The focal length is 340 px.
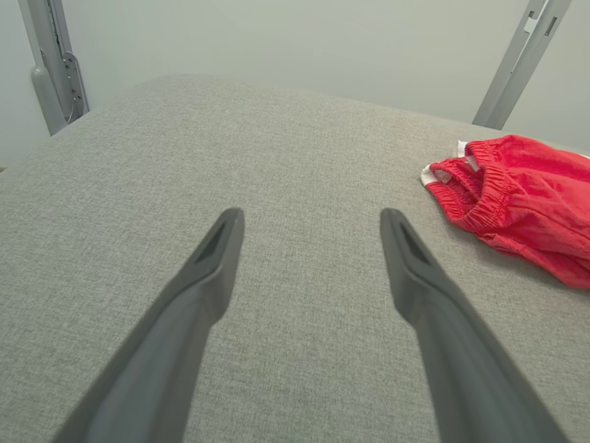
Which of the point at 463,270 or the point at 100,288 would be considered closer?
the point at 100,288

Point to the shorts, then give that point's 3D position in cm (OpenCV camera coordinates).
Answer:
(551,219), at (17.5, -0.2, 22.5)

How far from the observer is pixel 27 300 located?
7.77 inches

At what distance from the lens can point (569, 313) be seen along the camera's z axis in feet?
0.76

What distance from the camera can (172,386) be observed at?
63mm

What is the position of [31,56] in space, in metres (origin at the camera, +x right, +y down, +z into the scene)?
(-0.542, -0.339, 0.665)

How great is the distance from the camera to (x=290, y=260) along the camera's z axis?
0.769 feet

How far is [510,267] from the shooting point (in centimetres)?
25.2

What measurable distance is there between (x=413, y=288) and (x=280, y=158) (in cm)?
25.4

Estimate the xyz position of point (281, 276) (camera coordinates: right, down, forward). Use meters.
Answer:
(-0.009, 0.036, 0.226)

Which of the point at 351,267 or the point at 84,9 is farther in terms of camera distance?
the point at 84,9

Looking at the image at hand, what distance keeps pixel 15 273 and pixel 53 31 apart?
78.3cm

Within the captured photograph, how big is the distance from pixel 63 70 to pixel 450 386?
1.00 meters

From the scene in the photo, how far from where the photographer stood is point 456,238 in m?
0.27

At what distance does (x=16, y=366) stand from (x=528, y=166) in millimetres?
389

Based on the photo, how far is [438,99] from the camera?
746 millimetres

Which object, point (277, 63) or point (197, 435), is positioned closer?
point (197, 435)

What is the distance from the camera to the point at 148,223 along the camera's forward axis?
24.6 centimetres
